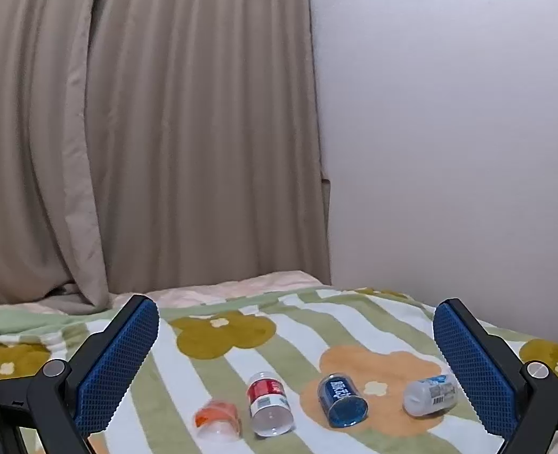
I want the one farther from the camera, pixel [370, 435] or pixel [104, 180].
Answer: pixel [104, 180]
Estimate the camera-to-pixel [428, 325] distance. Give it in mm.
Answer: 694
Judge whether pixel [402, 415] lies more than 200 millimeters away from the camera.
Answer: Yep.
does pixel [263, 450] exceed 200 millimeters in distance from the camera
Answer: Yep.
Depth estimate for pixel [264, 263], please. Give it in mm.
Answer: 1326
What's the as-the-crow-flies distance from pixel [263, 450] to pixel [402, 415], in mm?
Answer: 225
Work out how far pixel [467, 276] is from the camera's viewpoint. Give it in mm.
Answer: 836
